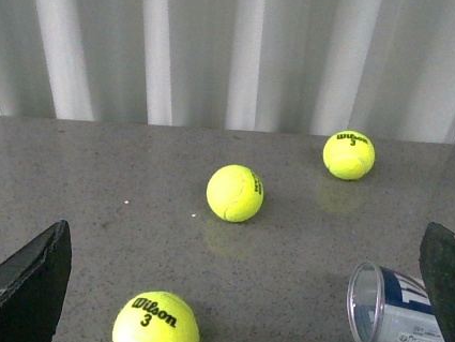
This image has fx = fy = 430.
### How much left-right adjustment before the fingers are lined up with the can? Round it.
14 cm to the right

### Along the approach direction, how far must the gripper still advance to reach the can? Round it.
14 cm

